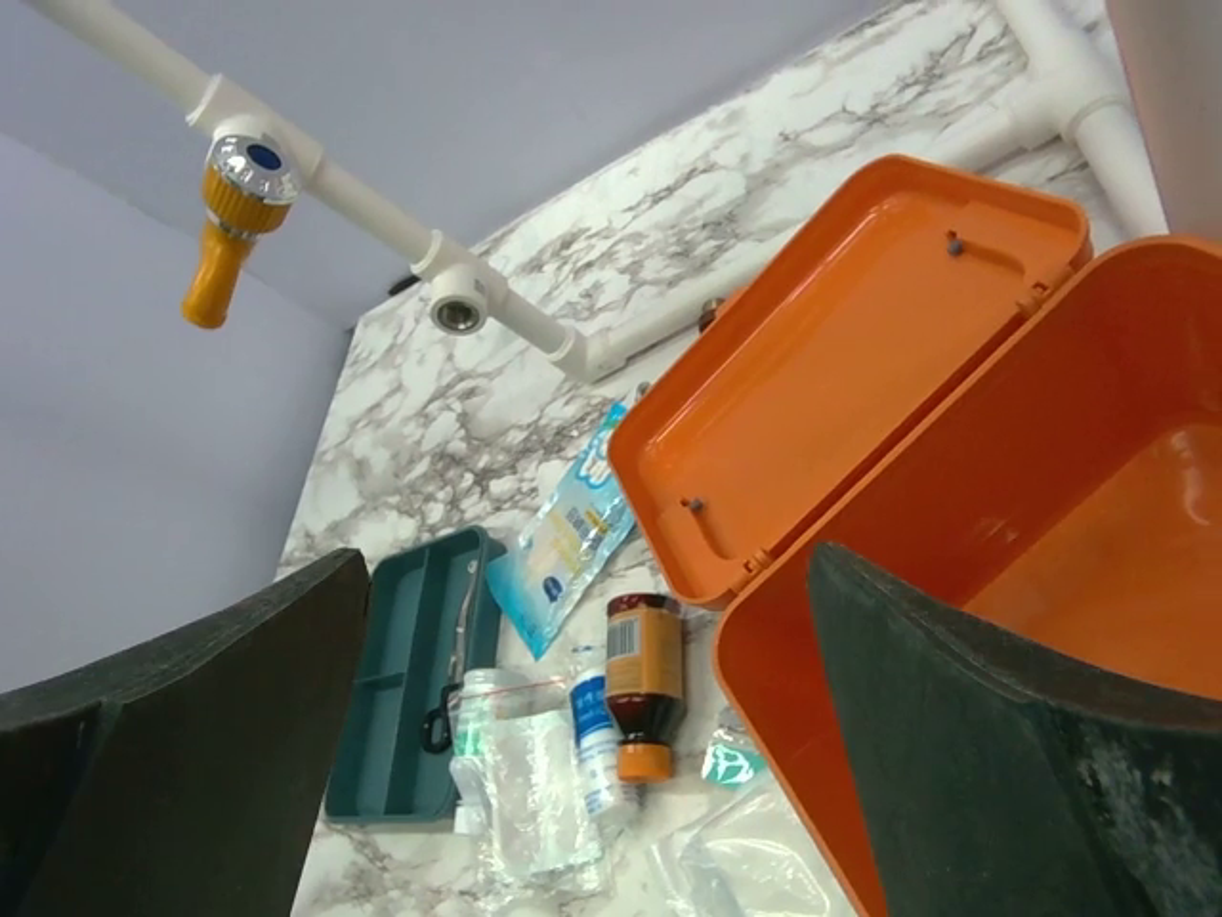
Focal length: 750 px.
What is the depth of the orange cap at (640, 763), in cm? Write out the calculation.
True size ≈ 2.8 cm
Edge pixels: (619, 763), (671, 763)
Size in pixels = 671 - 619 = 52 px
Depth = focal length × true size / size in pixels = 750 × 2.8 / 52 = 40.4 cm
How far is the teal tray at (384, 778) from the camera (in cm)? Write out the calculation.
True size ≈ 21.8 cm
Edge pixels: (390, 821), (451, 535)
Size in pixels = √((451 - 390)² + (821 - 535)²) = 292 px
Depth = focal length × true size / size in pixels = 750 × 21.8 / 292 = 56.0 cm
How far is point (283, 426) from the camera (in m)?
0.96
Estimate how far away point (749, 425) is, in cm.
38.0
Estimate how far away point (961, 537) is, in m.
0.32
